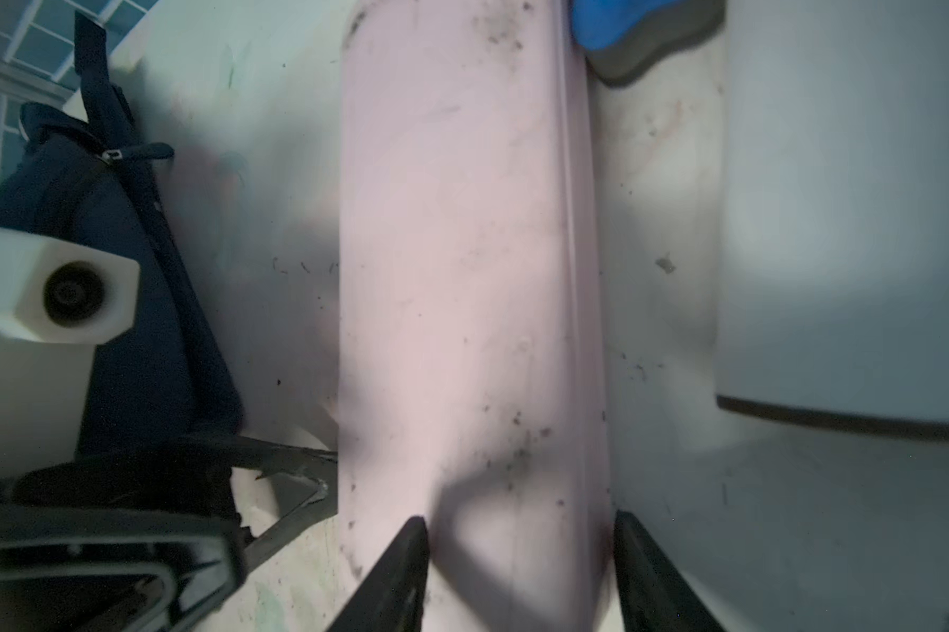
Input: Which way should I slide the crop box to centre the bag at (103, 220), left or right?
A) right
B) left
Output: B
Input: A person stands in front of the camera, facing it. Which of their hands, right or left, is nearer to the zip slider?
A) left
B) right
Output: B
